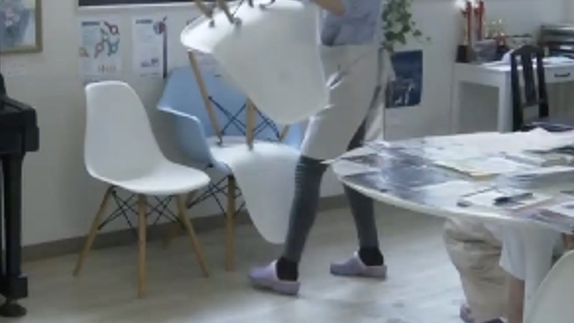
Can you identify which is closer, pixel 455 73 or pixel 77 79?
pixel 77 79

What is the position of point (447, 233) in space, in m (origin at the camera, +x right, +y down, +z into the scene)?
(0.54, 0.24, 4.16)

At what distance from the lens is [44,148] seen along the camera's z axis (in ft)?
15.7

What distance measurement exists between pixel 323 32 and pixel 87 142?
992 millimetres

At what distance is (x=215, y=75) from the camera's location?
5193 mm

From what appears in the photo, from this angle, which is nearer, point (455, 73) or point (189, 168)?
point (189, 168)

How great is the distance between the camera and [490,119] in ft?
21.6

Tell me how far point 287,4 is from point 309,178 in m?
0.66

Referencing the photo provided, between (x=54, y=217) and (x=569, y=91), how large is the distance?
3307 millimetres

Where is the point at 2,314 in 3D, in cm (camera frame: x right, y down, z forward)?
(-99, 53, 416)

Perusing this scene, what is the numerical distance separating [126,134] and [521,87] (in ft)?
6.80

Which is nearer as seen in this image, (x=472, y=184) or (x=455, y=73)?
(x=472, y=184)

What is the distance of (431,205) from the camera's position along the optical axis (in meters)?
2.97

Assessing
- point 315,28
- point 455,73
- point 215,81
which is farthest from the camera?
point 455,73

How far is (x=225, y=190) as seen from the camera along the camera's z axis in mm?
5348

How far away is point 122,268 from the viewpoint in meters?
4.78

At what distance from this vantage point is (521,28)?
665cm

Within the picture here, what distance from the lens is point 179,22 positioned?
5.14 m

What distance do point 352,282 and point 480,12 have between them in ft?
6.98

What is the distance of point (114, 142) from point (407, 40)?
6.31ft

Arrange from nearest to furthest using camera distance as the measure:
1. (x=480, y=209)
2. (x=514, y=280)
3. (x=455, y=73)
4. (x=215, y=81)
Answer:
(x=480, y=209) → (x=514, y=280) → (x=215, y=81) → (x=455, y=73)

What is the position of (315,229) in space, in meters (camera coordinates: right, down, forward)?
(0.13, 0.31, 5.53)

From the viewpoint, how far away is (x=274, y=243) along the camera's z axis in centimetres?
483
